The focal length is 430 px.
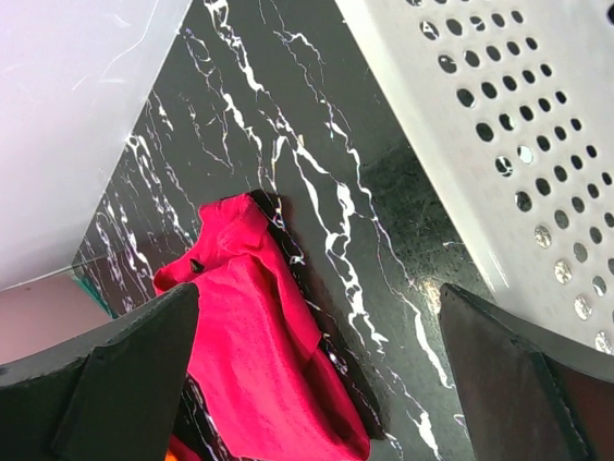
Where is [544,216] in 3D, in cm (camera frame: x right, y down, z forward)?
(7.1, -0.4, 12.5)

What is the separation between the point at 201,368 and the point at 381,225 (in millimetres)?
256

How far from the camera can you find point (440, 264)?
0.23 m

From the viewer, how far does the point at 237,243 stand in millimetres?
326

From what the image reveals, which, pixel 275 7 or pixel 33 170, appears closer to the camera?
pixel 275 7

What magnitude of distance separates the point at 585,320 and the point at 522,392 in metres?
0.05

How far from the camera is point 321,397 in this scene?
1.059 feet

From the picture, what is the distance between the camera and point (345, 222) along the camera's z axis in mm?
271

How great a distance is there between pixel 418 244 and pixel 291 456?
233mm

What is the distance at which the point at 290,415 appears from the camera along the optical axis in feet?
1.06

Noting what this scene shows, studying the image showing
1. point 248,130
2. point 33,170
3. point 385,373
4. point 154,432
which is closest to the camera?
point 154,432

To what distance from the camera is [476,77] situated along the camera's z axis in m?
0.13

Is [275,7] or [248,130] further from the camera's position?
[248,130]

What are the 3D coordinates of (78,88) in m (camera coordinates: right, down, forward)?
(-0.185, -0.115, 0.352)

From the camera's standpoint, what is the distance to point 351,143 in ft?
0.82

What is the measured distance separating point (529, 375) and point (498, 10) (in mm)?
122

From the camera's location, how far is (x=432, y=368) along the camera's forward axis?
0.842 feet

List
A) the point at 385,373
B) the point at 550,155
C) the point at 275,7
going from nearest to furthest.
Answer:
1. the point at 550,155
2. the point at 275,7
3. the point at 385,373

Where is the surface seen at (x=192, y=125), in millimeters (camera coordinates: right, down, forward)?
(-98, -89, 368)

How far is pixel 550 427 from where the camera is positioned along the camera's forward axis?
76 mm

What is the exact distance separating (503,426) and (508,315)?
0.03 m

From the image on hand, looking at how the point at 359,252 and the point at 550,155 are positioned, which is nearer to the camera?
the point at 550,155

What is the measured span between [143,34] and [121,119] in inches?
4.89
